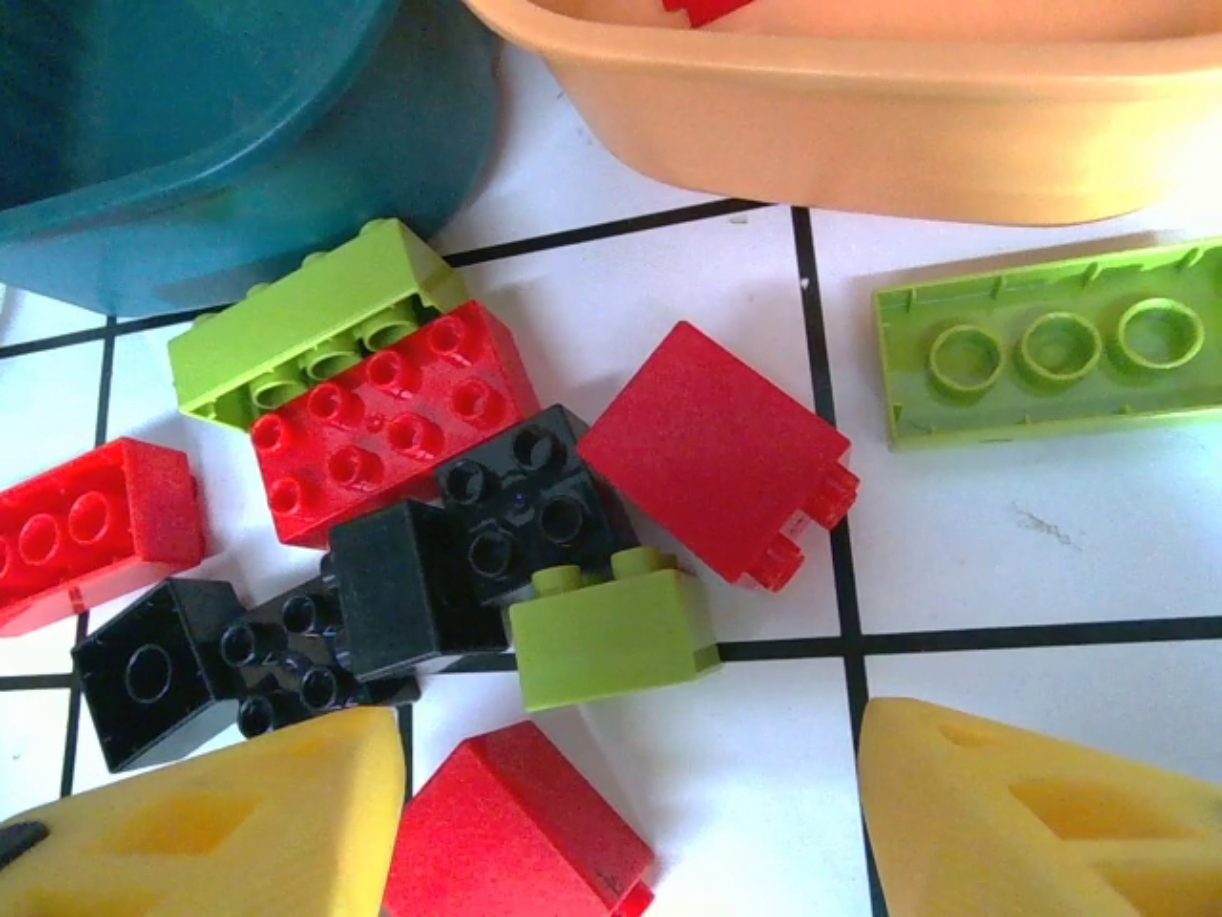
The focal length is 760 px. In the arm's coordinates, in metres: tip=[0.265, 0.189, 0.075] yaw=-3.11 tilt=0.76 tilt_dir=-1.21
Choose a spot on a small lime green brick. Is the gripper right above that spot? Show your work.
Small lime green brick: pixel (625, 635)
Going straight down, the gripper lands at: (717, 709)
Gap right in the image: about -0.011 m
Gap up in the image: about 0.014 m
Image right, in the arm's axes = (cos(yaw), sin(yaw)) = (cos(-3.11), sin(-3.11)) = (-1.000, -0.032)
Image up, in the arm's axes = (-sin(yaw), cos(yaw)) = (0.032, -1.000)
Move = gap right * image right + gap up * image up = -0.011 * (-1.000, -0.032) + 0.014 * (0.032, -1.000) = (0.011, -0.014) m
Goal = tip + move = (0.265, 0.189) + (0.011, -0.014) = (0.276, 0.175) m
Length of the move = sqrt(0.011^2 + (-0.014)^2) = 0.018 m
Lined up (within 0.02 m)? 0.018 < 0.02, so yes
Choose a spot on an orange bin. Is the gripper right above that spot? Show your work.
Orange bin: pixel (951, 109)
Going straight down, the gripper lands at: (717, 709)
Gap right in the image: about 0.048 m
Gap up in the image: about 0.086 m
Image right, in the arm's axes = (cos(yaw), sin(yaw)) = (cos(-3.11), sin(-3.11)) = (-1.000, -0.032)
Image up, in the arm's axes = (-sin(yaw), cos(yaw)) = (0.032, -1.000)
Move = gap right * image right + gap up * image up = 0.048 * (-1.000, -0.032) + 0.086 * (0.032, -1.000) = (-0.045, -0.088) m
Goal = tip + move = (0.265, 0.189) + (-0.045, -0.088) = (0.220, 0.101) m
Length of the move = sqrt((-0.045)^2 + (-0.088)^2) = 0.099 m
Lined up (within 0.02 m)? 0.099 >= 0.02, so no
